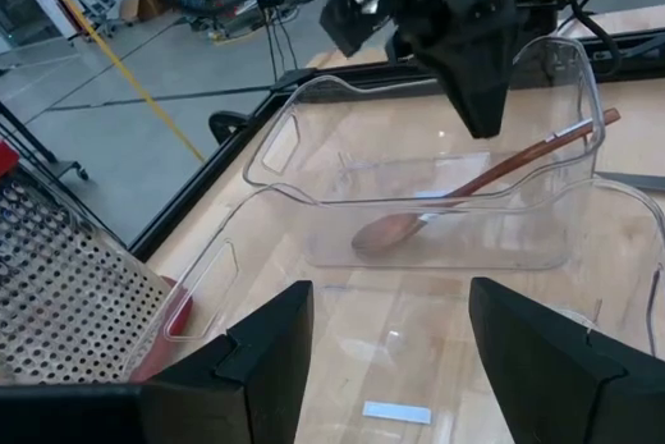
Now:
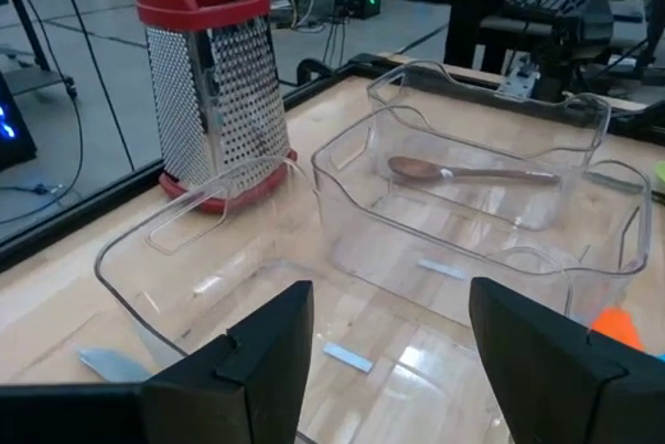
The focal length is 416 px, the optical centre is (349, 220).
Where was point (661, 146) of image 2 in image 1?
out of view
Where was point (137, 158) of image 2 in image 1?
hidden
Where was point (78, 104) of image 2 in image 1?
[93, 184]
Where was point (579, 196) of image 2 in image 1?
[608, 232]
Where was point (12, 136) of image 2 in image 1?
hidden
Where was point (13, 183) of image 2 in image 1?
hidden
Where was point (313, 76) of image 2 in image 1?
[231, 129]
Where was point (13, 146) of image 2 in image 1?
hidden
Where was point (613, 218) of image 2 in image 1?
out of view
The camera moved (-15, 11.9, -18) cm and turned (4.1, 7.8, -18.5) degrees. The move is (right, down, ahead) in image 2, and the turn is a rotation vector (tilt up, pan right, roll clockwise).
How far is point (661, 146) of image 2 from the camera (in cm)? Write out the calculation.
Match in image 1: out of view, so can't triangulate
Estimated depth ≈ 64.2 cm
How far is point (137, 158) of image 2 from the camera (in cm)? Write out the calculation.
Match in image 1: hidden, so can't triangulate
Estimated depth ≈ 230.4 cm
